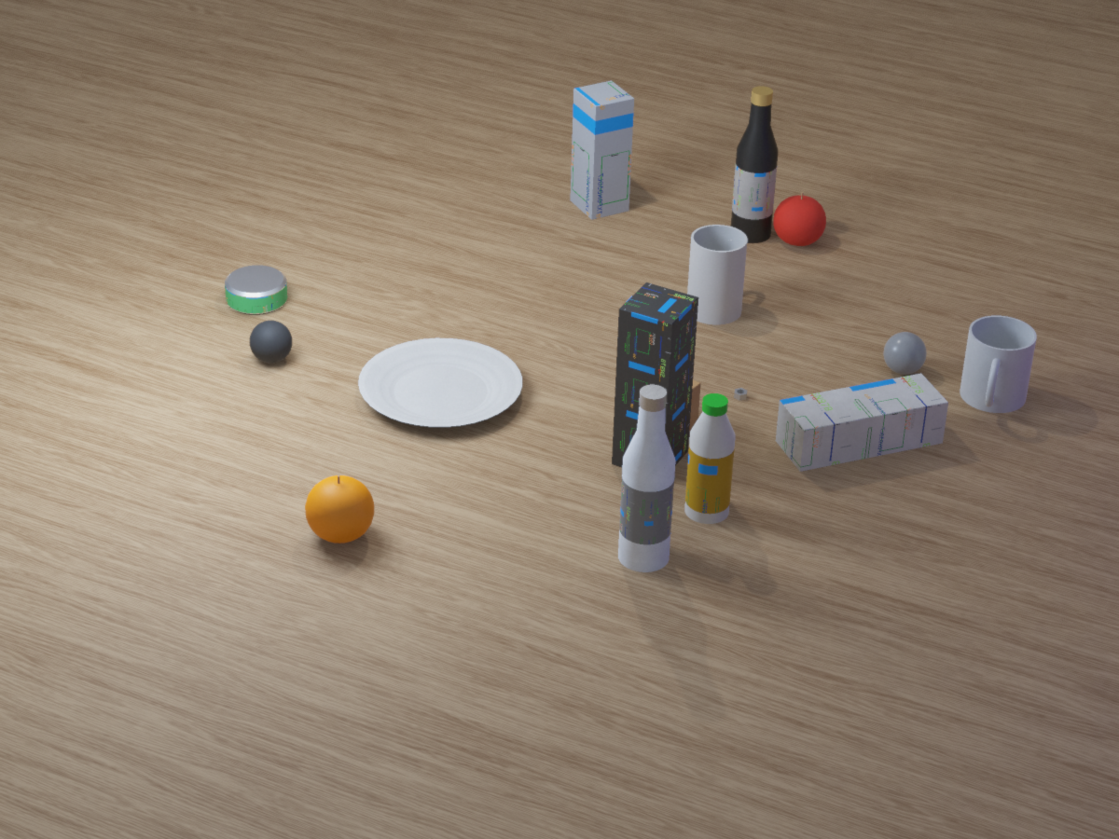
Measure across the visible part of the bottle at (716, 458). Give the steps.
Actual span ≈ 5.3 cm
Edge pixels: (688, 456), (733, 460)
Span in pixels = √((733 - 688)² + (460 - 456)²) = 45 px
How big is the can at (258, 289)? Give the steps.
Actual span ≈ 8.4 cm
Edge pixels: (225, 289), (286, 289)
Span in pixels = 286 - 225 = 61 px
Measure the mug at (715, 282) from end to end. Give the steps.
Actual span ≈ 13.8 cm
Edge pixels: (712, 324), (720, 224)
Span in pixels = √((720 - 712)² + (324 - 224)²) = 100 px
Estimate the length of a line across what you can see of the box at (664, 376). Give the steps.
Actual span ≈ 9.6 cm
Edge pixels: (616, 373), (692, 379)
Span in pixels = √((692 - 616)² + (379 - 373)²) = 76 px
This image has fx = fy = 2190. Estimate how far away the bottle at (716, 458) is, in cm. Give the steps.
Depth = focal length · actual span / span in pixels = 2190 · 5.3 / 45 = 257.9 cm
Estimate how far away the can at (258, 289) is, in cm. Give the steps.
Depth = focal length · actual span / span in pixels = 2190 · 8.4 / 61 = 301.6 cm
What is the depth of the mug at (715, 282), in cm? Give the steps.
Depth = focal length · actual span / span in pixels = 2190 · 13.8 / 100 = 302.2 cm
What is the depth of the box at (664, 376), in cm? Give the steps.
Depth = focal length · actual span / span in pixels = 2190 · 9.6 / 76 = 276.6 cm
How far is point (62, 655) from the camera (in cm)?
239.5
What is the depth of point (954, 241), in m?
3.226
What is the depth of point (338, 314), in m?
3.010
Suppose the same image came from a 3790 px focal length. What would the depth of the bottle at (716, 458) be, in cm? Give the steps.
Depth = focal length · actual span / span in pixels = 3790 · 5.3 / 45 = 446.4 cm
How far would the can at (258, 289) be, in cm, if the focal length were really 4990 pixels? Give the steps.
Depth = focal length · actual span / span in pixels = 4990 · 8.4 / 61 = 687.1 cm
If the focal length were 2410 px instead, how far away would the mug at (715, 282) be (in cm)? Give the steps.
Depth = focal length · actual span / span in pixels = 2410 · 13.8 / 100 = 332.6 cm
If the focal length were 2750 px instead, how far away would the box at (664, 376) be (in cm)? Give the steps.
Depth = focal length · actual span / span in pixels = 2750 · 9.6 / 76 = 347.4 cm
